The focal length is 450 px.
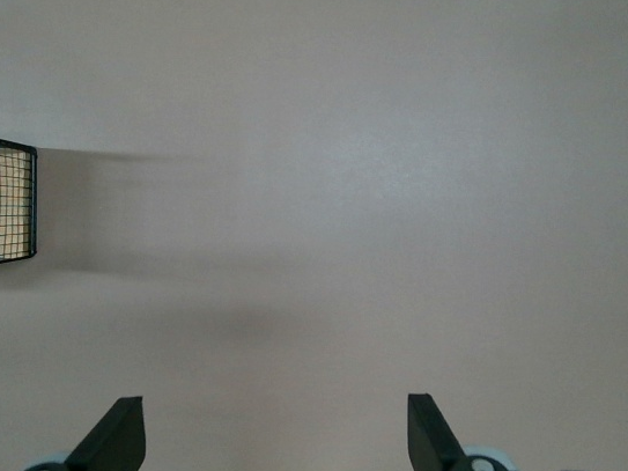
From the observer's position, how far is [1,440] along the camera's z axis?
2.169 ft

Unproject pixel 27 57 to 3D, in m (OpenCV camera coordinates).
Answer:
(-0.404, -0.251, 0.620)

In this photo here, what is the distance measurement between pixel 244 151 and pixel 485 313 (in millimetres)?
410

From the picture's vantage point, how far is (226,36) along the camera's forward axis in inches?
24.18

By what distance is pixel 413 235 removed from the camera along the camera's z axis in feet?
2.071

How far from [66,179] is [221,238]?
0.238 meters

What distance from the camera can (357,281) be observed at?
2.090 ft

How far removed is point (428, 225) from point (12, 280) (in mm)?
609

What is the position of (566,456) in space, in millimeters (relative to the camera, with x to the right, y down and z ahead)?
(369, 324, 653)

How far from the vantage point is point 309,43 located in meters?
0.613

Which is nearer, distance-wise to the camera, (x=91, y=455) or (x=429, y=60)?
(x=91, y=455)

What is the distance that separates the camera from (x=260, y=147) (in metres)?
0.625

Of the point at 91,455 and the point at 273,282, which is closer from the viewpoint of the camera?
the point at 91,455

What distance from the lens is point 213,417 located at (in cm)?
65.5

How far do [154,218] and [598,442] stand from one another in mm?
720

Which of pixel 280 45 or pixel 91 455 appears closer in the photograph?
pixel 91 455

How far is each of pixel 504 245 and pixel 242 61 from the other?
0.446 metres

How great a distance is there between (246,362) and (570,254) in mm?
485

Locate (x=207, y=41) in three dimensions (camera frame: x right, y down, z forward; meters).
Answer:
(-0.147, -0.268, 0.615)

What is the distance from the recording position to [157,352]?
0.648 m

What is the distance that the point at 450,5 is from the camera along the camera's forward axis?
1.993 feet
